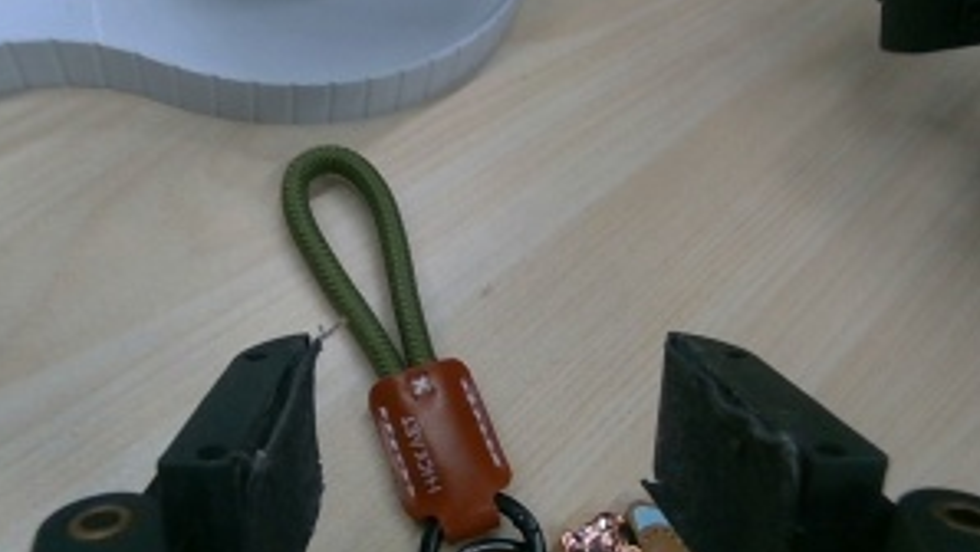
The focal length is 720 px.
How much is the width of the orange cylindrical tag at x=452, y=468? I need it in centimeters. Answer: My estimate is 2.4 cm.
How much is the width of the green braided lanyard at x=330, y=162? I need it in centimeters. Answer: My estimate is 2.5 cm.
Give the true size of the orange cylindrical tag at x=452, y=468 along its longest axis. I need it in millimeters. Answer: Maybe 39 mm.
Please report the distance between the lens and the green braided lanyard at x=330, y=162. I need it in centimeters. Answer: The camera is 19.3 cm from the green braided lanyard at x=330, y=162.
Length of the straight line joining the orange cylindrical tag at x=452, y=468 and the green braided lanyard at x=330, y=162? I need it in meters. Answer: They're about 0.089 m apart.
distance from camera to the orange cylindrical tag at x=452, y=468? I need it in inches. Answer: 6.3 in.
